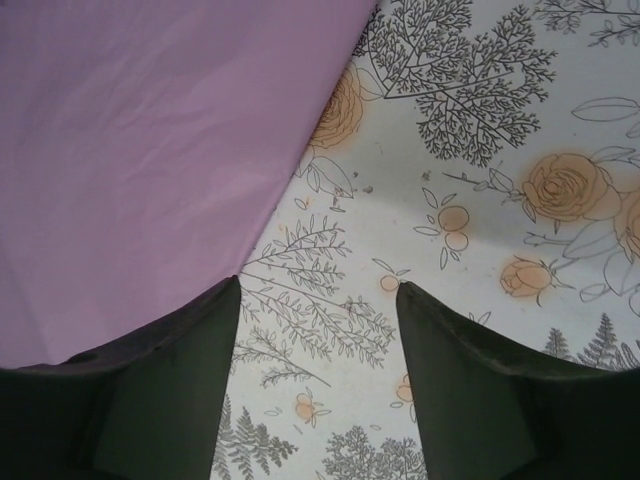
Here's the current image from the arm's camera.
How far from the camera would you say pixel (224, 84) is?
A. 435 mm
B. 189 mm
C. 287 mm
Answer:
B. 189 mm
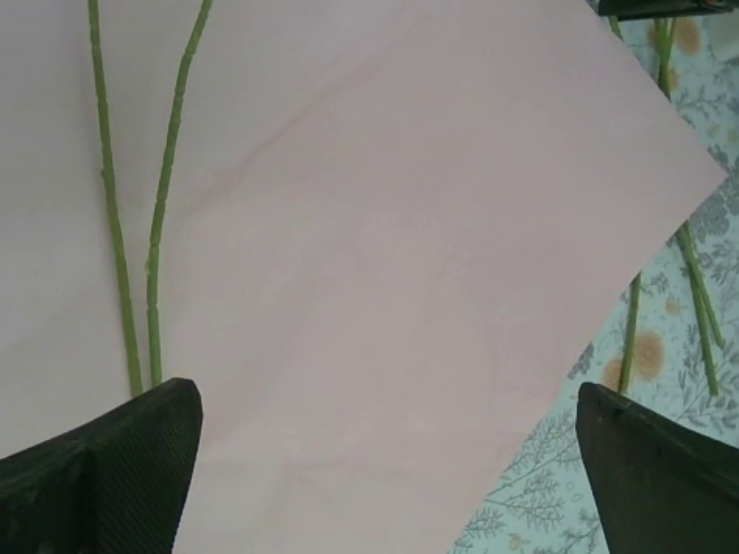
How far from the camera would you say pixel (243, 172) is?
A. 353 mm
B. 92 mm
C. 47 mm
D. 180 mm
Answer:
A. 353 mm
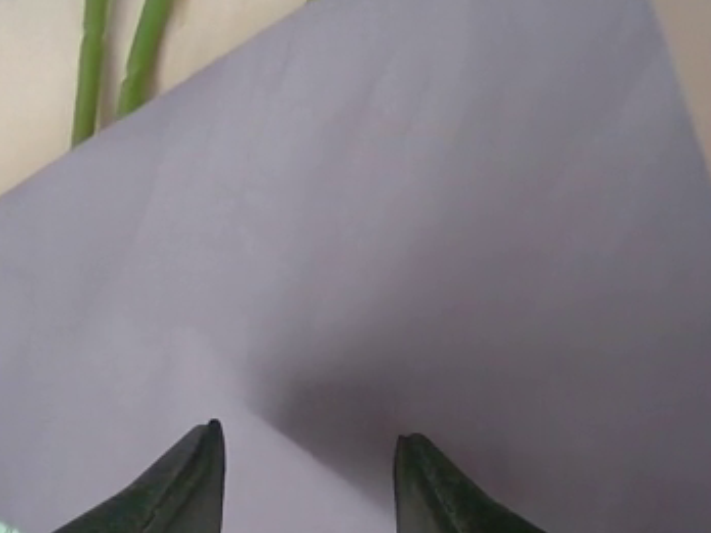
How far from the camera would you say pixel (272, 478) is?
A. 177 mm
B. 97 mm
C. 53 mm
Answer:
A. 177 mm
